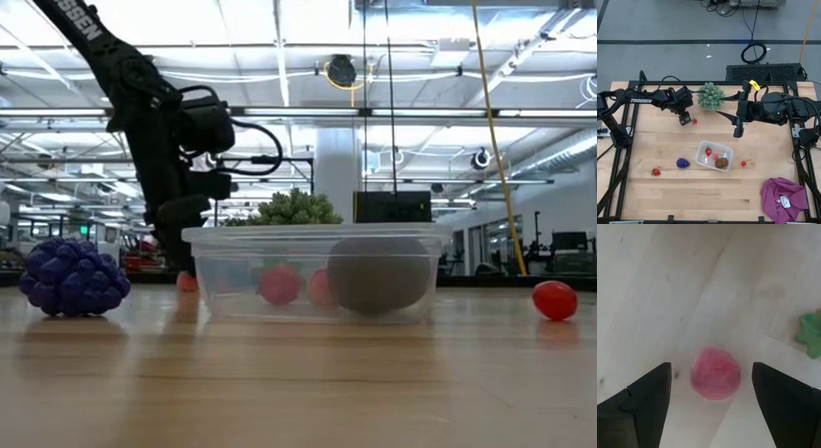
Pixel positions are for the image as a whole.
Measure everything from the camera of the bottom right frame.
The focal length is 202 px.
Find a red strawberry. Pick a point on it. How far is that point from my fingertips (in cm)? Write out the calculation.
Where the fingertips would meet: at (713, 372), depth: about 11.0 cm
Red strawberry: at (716, 373), depth: about 11.9 cm
Ahead = object depth - fingertip depth = 11.9 - 11.0 = 0.9 cm
Right of the fingertips: about 0.2 cm
Down from the fingertips: about 0.2 cm
Straight-line distance = sqrt(ahead^2 + right^2 + down^2) = sqrt(0.9^2 + 0.2^2 + 0.2^2) = 0.9 cm
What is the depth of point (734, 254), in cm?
12.8
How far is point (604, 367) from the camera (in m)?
0.135
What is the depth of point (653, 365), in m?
0.132
